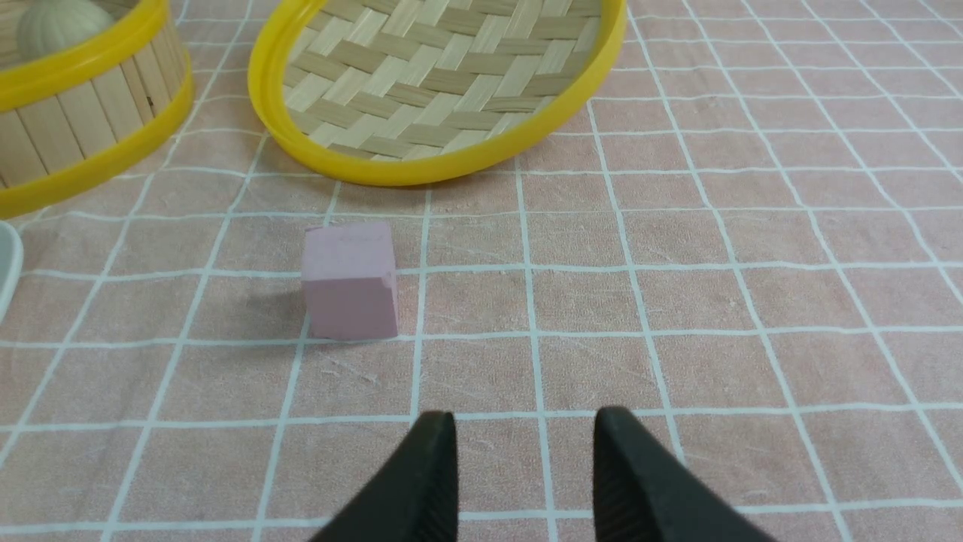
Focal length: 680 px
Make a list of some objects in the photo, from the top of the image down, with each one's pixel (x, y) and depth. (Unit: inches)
yellow wooden basket: [383, 92], 16.0 in
yellow wooden basket: [72, 120], 13.3 in
white bowl: [11, 254], 11.0 in
purple cube: [349, 281], 10.3 in

